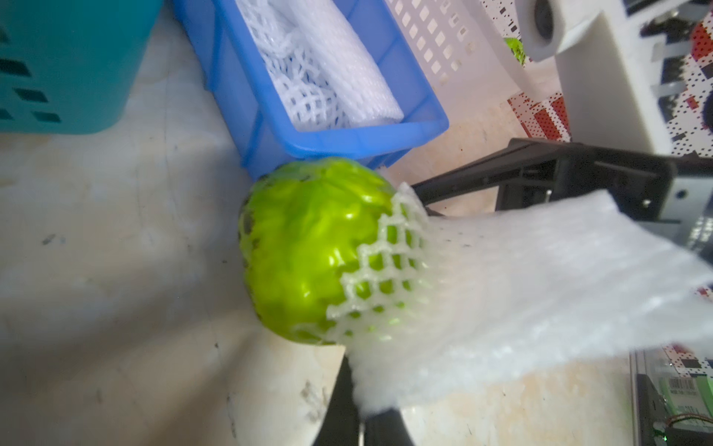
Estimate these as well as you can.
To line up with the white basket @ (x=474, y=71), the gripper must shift right.
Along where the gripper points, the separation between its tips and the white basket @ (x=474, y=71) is 142 mm.
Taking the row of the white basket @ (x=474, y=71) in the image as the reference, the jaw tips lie below it.
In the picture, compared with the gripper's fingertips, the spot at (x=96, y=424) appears lower.
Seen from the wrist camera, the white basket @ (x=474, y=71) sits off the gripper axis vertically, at 96 mm up.
